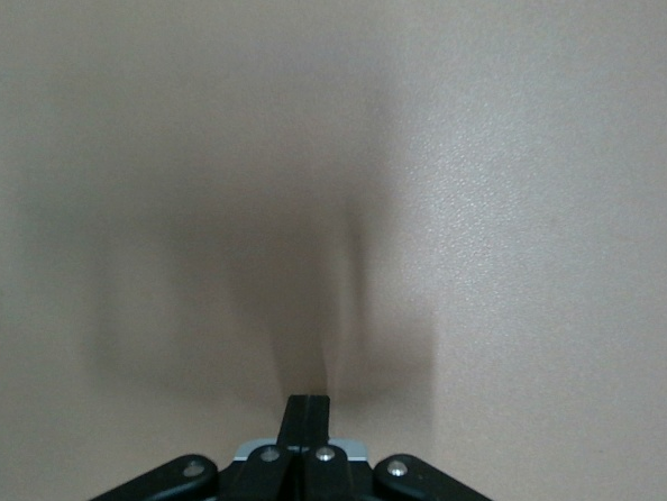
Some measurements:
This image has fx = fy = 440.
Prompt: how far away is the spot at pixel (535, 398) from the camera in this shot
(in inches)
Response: about 5.7 in

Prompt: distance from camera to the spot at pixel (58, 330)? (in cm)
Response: about 15.2 cm

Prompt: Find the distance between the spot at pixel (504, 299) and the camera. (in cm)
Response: about 14.1 cm

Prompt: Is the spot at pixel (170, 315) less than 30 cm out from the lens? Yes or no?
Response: yes

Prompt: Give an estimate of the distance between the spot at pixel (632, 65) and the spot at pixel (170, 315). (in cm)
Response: about 16.5 cm

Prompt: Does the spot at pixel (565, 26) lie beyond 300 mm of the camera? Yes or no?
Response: no

